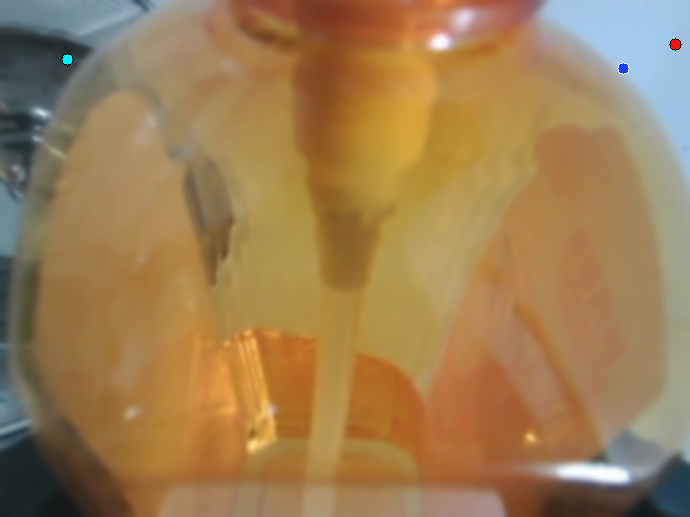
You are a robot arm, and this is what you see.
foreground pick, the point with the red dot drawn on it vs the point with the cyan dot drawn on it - the point with the cyan dot drawn on it
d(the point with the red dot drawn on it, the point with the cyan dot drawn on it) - 31.8 cm
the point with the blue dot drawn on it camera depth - 32.9 cm
